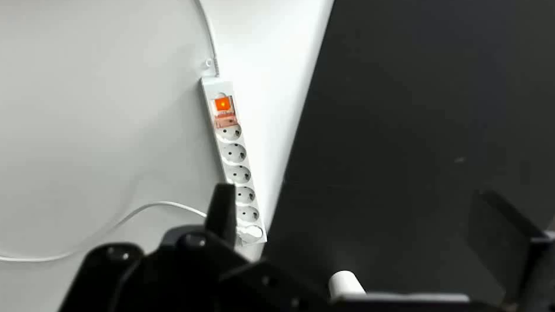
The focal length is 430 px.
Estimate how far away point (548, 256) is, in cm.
11.1
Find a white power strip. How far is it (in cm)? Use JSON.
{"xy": [216, 88], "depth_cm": 66.0}
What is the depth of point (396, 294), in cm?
99.4
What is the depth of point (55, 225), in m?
0.764
